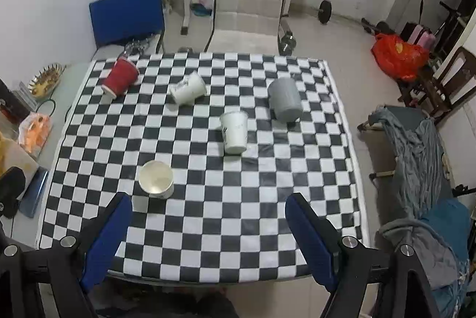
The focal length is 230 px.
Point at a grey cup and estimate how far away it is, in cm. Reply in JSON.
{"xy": [285, 102], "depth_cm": 56.0}
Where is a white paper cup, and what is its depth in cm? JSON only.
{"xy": [156, 176], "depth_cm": 45.6}
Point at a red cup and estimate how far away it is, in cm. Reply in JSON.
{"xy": [123, 74], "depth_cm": 62.8}
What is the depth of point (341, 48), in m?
1.879
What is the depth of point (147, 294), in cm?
86.9
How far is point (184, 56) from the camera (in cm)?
73.7
